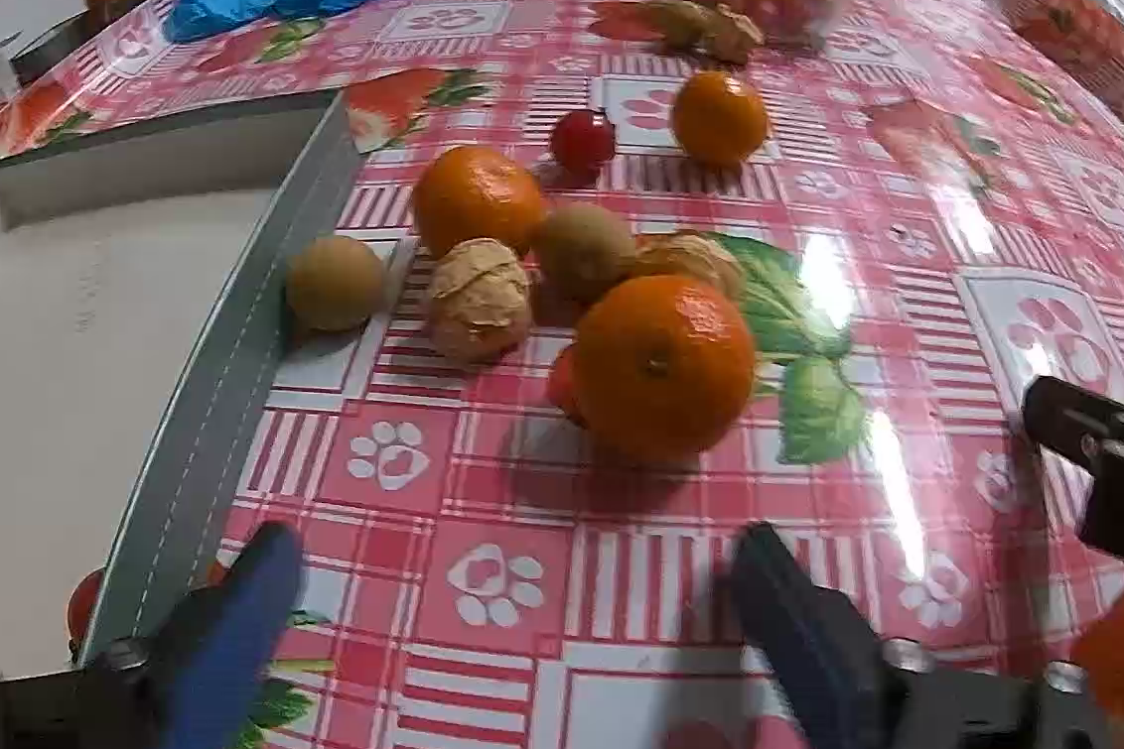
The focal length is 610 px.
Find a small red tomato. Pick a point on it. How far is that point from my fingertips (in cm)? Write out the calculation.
Where the fingertips would meet: pixel (513, 522), depth ≈ 13.1 cm
Small red tomato: pixel (583, 138), depth ≈ 19.7 cm
Forward = object depth − fingertip depth = 19.7 − 13.1 = 6.6 cm
Right of the fingertips ≈ 2.4 cm
Down from the fingertips ≈ -11.1 cm
Distance = √(forward² + right² + down²) = √(6.6² + 2.4² + (-11.1)²) = 13.1 cm
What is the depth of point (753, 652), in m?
0.106
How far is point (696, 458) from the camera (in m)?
0.135
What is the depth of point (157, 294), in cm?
18.2
